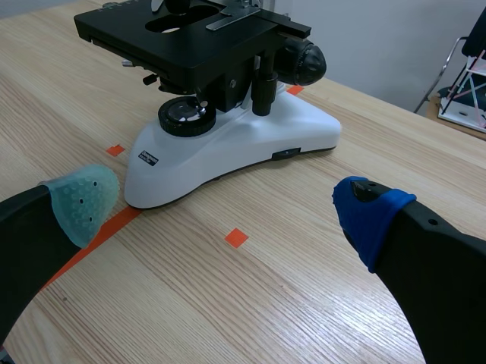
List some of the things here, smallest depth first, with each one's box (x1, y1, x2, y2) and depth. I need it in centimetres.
- black and white microscope: [74, 0, 341, 209]; 23.6 cm
- orange tape piece: [225, 228, 248, 249]; 33.0 cm
- orange tape piece: [43, 206, 143, 289]; 33.1 cm
- orange tape piece: [106, 144, 125, 157]; 40.8 cm
- orange tape piece: [287, 86, 304, 96]; 55.1 cm

